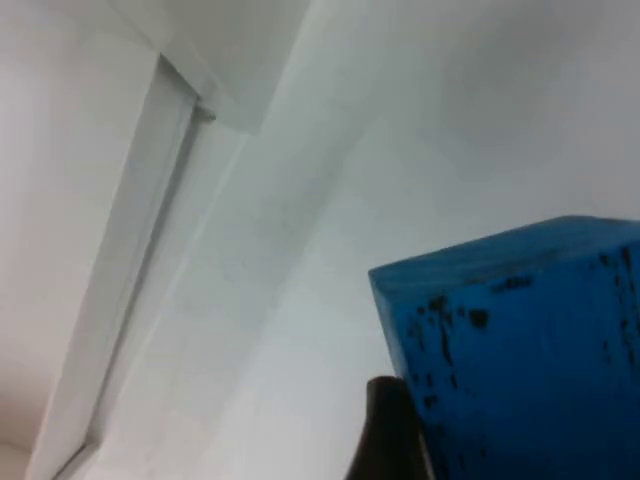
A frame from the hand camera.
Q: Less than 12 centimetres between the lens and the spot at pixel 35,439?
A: Nope.
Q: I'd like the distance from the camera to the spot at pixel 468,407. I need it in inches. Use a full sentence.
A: In camera coordinates, the spot at pixel 468,407 has a depth of 3.7 inches.
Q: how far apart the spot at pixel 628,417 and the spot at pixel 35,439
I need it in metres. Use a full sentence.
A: The 3D distance between the spot at pixel 628,417 and the spot at pixel 35,439 comes to 0.253 metres.
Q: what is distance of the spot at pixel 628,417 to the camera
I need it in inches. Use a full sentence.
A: The spot at pixel 628,417 lies at roughly 3.7 inches from the camera.
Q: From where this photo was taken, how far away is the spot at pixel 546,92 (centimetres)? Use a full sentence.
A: The range from the camera to the spot at pixel 546,92 is 26.2 centimetres.
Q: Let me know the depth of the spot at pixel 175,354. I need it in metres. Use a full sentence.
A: From the viewpoint of this photo, the spot at pixel 175,354 is 0.270 metres away.
